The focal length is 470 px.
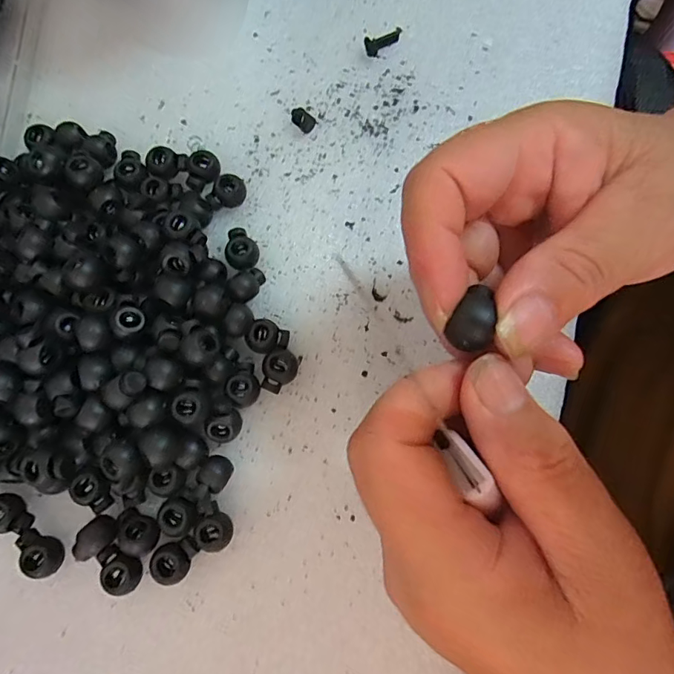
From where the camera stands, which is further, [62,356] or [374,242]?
[374,242]

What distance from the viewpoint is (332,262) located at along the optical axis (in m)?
0.229

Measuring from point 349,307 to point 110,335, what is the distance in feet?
0.346

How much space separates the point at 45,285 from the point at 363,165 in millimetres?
157

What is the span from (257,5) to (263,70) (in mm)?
40

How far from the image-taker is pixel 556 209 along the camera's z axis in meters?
0.139

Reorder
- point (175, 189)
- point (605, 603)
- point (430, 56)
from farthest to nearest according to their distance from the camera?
point (430, 56), point (175, 189), point (605, 603)

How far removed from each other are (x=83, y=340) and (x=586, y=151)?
0.191 m

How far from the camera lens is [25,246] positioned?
20.0cm

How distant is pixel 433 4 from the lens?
0.259m

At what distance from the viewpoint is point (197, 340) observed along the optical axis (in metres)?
0.192

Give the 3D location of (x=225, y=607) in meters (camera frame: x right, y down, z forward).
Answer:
(-0.047, 0.114, 0.196)

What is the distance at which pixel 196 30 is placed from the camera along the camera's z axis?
0.253 m

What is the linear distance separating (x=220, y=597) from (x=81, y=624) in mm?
59

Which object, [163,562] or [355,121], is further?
[355,121]

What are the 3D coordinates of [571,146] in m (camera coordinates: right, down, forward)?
(0.066, -0.053, 0.131)

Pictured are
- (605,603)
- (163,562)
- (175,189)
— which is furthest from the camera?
(175,189)

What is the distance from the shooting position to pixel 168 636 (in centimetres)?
19.5

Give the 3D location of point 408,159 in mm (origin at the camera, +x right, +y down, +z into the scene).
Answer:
(37, -91, 240)

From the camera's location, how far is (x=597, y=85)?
248 mm

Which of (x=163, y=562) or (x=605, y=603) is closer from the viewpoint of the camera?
(x=605, y=603)

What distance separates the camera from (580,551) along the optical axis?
112 millimetres

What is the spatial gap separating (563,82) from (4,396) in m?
0.307
